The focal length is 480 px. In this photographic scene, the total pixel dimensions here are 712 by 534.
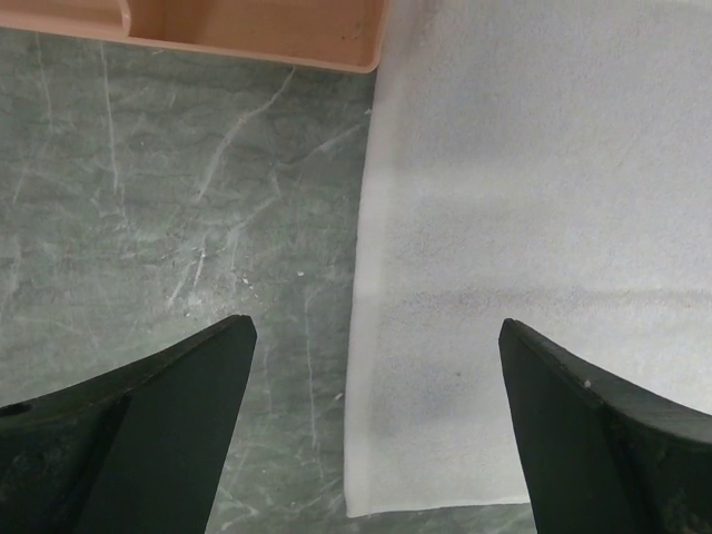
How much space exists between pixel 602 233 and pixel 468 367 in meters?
0.105

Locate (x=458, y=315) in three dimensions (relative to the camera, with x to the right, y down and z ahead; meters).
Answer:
(0.056, 0.026, 0.258)

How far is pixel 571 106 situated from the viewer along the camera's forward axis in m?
0.225

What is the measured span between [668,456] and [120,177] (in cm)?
22.3

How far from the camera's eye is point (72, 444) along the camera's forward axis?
0.071m

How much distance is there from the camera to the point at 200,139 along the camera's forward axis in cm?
21.5

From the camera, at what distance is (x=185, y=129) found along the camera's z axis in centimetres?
21.3

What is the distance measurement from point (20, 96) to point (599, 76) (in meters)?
0.253

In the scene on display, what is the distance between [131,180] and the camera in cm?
21.8

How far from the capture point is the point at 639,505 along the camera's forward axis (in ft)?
0.210

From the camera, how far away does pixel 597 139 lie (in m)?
0.232

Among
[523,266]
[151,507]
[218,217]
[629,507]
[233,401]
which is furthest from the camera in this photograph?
[523,266]

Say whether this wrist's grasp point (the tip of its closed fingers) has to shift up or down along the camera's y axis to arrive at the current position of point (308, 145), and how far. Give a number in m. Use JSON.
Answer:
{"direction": "up", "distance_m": 0.074}

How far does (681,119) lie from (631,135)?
2.8cm

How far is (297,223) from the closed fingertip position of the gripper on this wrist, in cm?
9.8

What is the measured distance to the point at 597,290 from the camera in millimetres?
262

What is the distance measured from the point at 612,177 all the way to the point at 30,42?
26.7cm

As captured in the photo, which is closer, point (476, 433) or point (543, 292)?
point (543, 292)

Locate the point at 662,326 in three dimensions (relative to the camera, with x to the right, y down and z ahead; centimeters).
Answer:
(18.5, 3.6, 27.4)

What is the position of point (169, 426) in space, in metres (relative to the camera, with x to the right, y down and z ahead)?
(-0.038, 0.033, 0.100)

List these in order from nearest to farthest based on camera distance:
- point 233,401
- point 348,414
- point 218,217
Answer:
1. point 233,401
2. point 218,217
3. point 348,414

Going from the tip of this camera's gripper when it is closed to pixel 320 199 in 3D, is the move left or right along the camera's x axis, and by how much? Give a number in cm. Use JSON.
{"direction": "left", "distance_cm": 2.2}

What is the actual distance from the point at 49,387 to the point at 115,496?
0.665 feet

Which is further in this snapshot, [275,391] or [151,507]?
[275,391]

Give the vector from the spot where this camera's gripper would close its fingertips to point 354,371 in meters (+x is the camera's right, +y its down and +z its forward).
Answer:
(-0.007, 0.039, 0.115)

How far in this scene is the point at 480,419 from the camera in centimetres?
28.5
